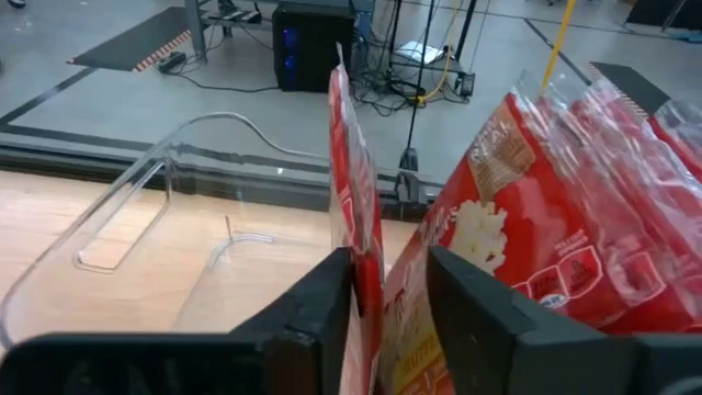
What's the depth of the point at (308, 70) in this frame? 2254 millimeters
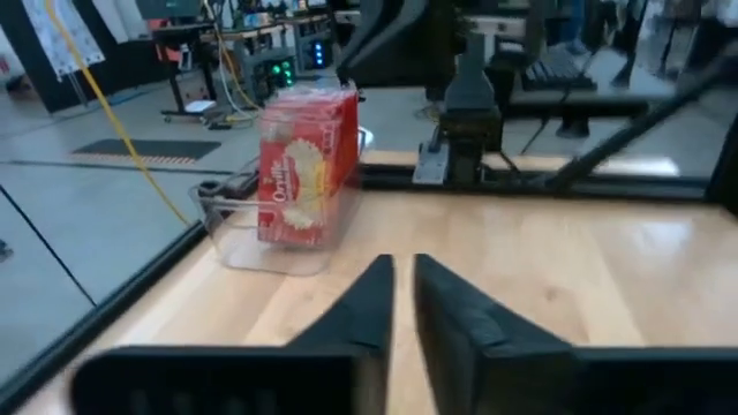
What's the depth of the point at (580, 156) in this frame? 548 millimeters
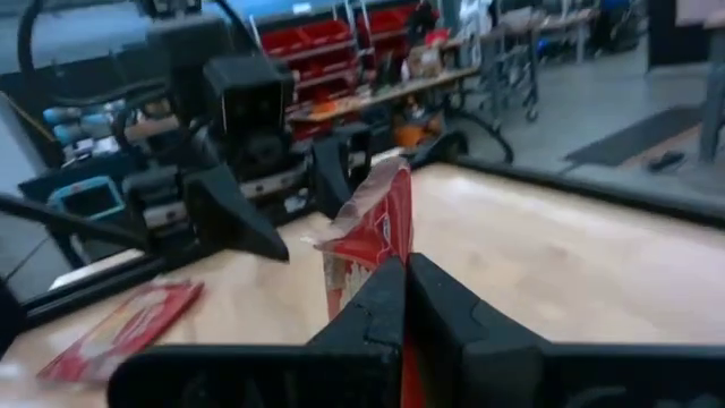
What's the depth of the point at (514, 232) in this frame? 434 millimeters
